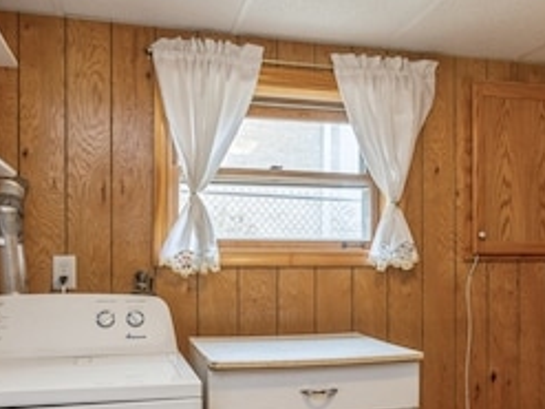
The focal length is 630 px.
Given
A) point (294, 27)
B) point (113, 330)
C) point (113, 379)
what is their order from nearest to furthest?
point (113, 379) < point (113, 330) < point (294, 27)

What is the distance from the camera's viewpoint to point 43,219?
2.38 metres

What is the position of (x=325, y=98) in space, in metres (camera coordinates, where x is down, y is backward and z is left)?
(-0.44, -2.68, -0.23)

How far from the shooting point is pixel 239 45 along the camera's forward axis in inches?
102

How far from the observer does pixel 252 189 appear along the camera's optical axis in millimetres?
2615

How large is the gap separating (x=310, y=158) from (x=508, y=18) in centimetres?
94

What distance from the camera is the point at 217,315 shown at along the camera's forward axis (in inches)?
97.1

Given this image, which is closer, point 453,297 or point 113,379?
point 113,379

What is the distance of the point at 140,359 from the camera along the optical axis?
2.04m

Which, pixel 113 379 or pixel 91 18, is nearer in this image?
pixel 113 379

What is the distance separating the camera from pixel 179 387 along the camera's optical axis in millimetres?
1614

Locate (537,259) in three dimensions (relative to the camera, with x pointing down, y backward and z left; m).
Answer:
(0.26, -2.81, -1.21)

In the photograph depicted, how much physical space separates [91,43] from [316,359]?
1.48 meters

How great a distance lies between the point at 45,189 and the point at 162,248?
1.57 feet

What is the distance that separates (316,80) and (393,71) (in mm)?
329

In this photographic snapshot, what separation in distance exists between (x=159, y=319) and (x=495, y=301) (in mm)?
1499

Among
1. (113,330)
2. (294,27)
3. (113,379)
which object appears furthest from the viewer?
(294,27)

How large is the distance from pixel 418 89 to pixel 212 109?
884mm

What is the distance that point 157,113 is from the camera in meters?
2.50

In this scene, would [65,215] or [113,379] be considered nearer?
[113,379]

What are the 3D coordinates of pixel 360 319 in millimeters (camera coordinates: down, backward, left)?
(487, -2599, -374)

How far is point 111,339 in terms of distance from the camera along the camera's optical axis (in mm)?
2113

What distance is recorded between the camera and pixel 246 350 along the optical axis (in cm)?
207
